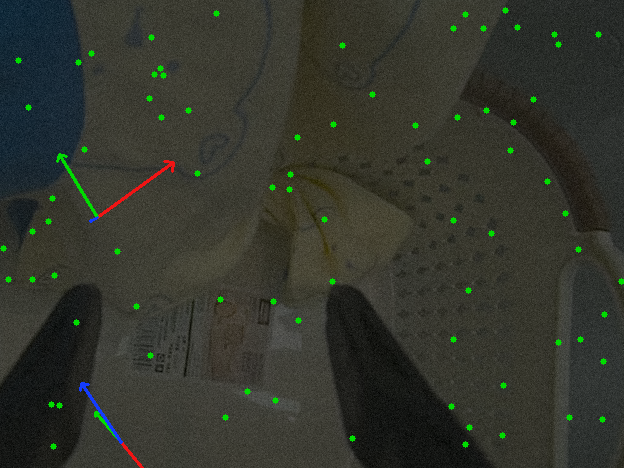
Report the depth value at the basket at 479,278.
Around 27.3 centimeters.

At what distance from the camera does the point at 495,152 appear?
Around 24.8 centimeters.

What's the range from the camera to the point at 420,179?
Around 28.7 centimeters.

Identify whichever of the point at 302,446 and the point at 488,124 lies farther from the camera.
The point at 302,446.

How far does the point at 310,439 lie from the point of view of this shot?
Around 32.2 centimeters.

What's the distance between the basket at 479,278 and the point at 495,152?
Around 5.8 centimeters.

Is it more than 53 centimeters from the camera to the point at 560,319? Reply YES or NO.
NO.

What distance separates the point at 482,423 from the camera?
Around 26.0 centimeters.

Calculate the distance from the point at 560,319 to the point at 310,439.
Around 14.8 centimeters.

